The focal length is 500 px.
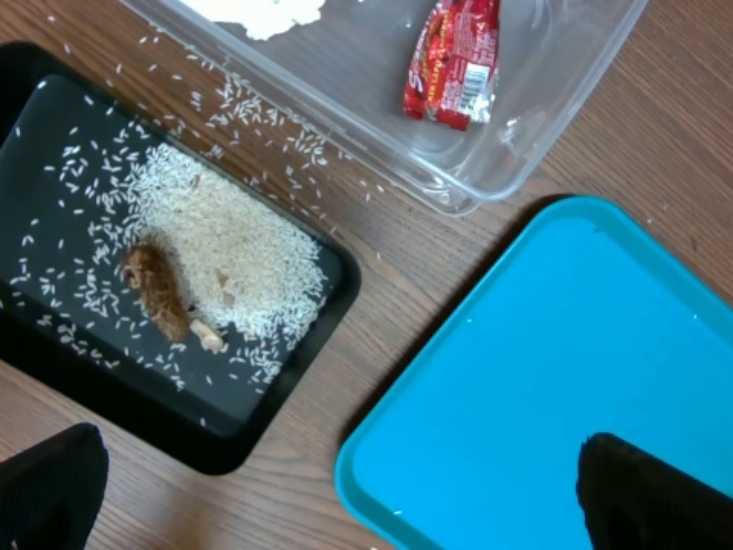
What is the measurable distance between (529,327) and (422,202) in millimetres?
127

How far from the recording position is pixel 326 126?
1.145ft

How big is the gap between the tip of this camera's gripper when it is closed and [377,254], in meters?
0.277

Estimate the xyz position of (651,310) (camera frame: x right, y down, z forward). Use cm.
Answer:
(22.2, 2.8, 39.3)

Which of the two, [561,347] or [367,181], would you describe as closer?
[367,181]

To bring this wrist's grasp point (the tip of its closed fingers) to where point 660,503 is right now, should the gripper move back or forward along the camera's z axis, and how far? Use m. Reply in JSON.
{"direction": "back", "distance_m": 0.021}

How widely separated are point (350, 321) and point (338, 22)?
211 millimetres

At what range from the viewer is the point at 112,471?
369mm

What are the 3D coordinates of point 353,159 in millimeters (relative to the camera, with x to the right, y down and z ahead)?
(-10, -82, 355)

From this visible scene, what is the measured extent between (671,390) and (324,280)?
293 millimetres

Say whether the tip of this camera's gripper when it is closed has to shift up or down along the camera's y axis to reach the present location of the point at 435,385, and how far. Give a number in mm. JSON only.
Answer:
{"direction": "down", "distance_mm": 51}

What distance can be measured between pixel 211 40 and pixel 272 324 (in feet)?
0.659

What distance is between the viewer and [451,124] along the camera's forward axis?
0.341 meters

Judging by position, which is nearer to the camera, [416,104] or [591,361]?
[416,104]

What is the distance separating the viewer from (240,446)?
1.222ft

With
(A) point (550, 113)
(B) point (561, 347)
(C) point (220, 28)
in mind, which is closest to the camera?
(C) point (220, 28)

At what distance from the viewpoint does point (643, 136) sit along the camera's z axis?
37.4cm

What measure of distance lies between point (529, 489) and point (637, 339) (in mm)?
148

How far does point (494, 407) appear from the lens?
392mm

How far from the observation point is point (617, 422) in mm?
405

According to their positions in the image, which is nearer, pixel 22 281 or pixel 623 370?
pixel 22 281

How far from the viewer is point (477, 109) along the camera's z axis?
33.9cm

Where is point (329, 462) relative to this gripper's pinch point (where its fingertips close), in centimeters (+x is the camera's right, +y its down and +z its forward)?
(-2.5, 11.2, 29.1)

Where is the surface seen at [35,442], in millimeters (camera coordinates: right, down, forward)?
(-249, 126, 360)

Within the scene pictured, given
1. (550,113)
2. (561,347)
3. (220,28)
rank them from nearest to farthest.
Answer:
(220,28) → (550,113) → (561,347)

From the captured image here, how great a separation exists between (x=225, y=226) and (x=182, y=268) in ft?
0.141

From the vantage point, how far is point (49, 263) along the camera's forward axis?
0.341 m
